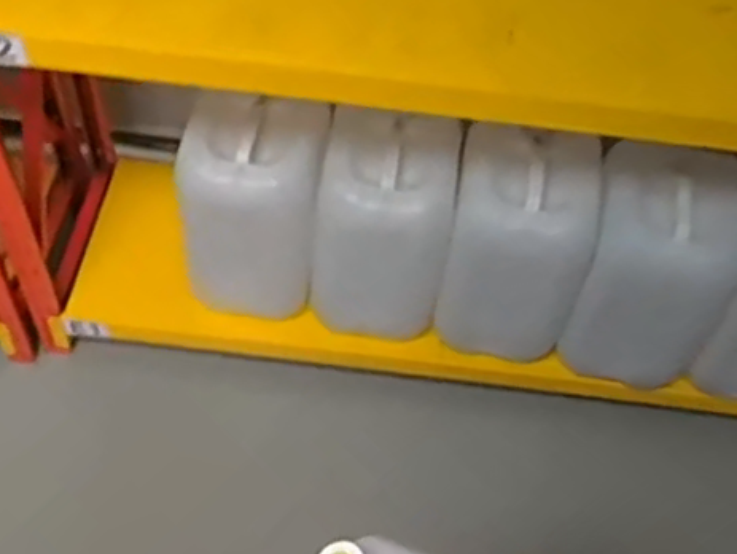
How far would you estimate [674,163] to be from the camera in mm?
1516

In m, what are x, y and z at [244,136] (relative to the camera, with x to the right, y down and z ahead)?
(-0.198, -0.224, 1.483)

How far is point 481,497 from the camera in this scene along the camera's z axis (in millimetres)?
2025

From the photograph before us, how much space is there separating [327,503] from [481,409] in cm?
47.5

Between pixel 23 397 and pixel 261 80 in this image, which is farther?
pixel 23 397

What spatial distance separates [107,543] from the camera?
2.14 meters

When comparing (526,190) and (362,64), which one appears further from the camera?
(526,190)

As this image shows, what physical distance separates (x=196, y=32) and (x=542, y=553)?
1.40 metres

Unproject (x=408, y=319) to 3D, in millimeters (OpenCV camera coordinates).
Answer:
(71, 75, 1664)

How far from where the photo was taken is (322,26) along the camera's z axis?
120.8cm

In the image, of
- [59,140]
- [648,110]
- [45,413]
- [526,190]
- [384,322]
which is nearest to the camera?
[648,110]

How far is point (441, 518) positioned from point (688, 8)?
4.121 ft

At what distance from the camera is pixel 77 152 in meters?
1.89

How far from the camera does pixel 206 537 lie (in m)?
2.15

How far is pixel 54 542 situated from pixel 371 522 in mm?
716

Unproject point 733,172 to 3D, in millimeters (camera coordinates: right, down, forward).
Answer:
(598, -171, 1523)

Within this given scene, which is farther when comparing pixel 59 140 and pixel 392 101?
pixel 59 140

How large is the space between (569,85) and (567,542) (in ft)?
3.88

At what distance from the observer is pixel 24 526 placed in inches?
81.94

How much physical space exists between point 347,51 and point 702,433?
1.10 meters

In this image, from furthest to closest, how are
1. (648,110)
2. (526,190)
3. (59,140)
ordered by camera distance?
(59,140) → (526,190) → (648,110)

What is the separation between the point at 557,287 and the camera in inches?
61.83

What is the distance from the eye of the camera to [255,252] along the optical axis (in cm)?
154.5
